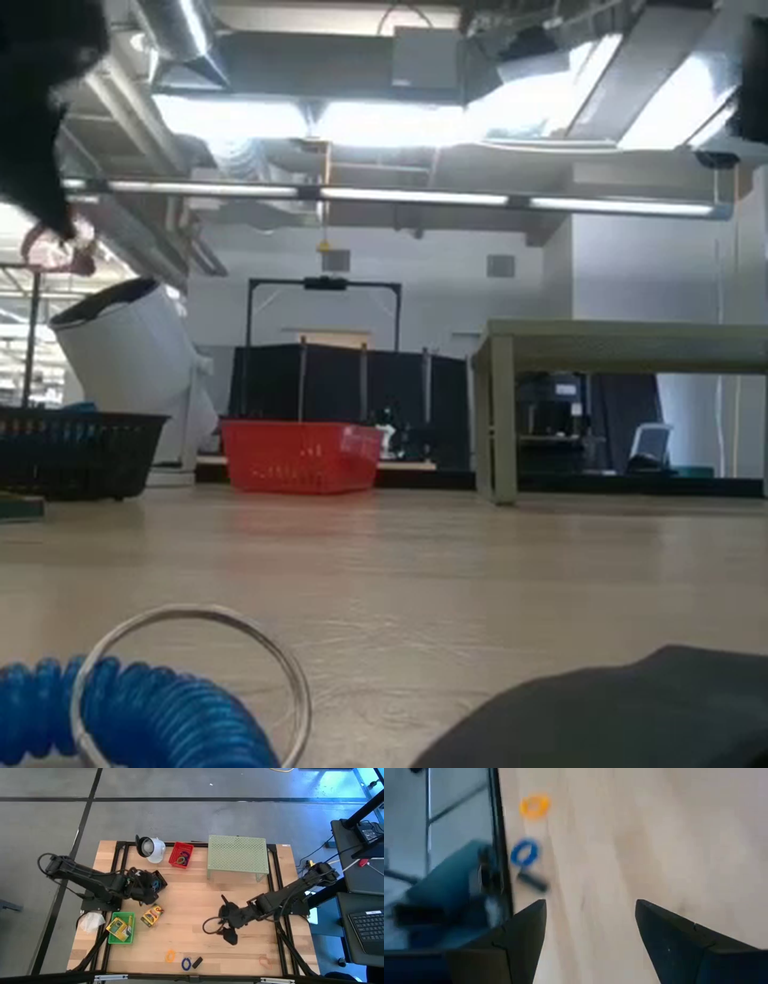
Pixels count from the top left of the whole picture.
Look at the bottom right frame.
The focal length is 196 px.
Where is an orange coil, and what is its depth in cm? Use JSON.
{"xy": [534, 806], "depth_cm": 35.1}
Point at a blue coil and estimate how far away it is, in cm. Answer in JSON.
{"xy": [525, 853], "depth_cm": 33.8}
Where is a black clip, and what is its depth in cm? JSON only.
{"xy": [531, 881], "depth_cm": 30.7}
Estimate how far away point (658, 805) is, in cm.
25.9
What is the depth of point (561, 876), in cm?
30.1
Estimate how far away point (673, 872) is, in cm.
23.6
